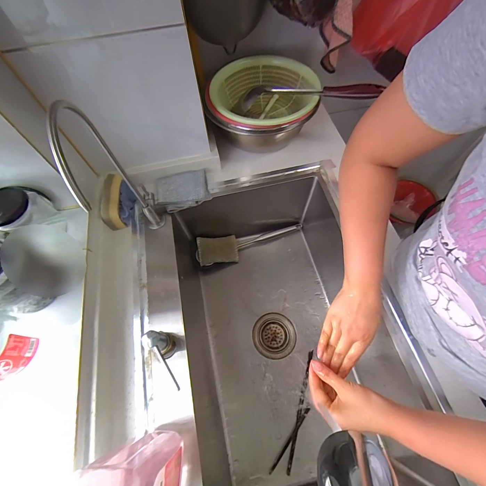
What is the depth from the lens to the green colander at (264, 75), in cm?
60.0
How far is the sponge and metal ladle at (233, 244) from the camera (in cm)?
72.6
